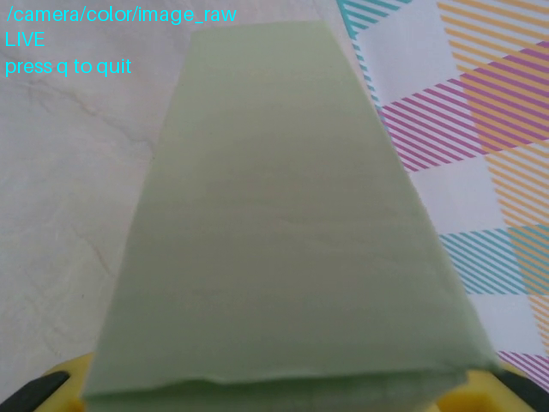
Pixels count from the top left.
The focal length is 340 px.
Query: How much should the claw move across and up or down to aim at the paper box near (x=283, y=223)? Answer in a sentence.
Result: It needs 0.001 meters to the right and 0.042 meters up.
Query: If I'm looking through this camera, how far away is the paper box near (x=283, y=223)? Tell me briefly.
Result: 0.063 meters from the camera.
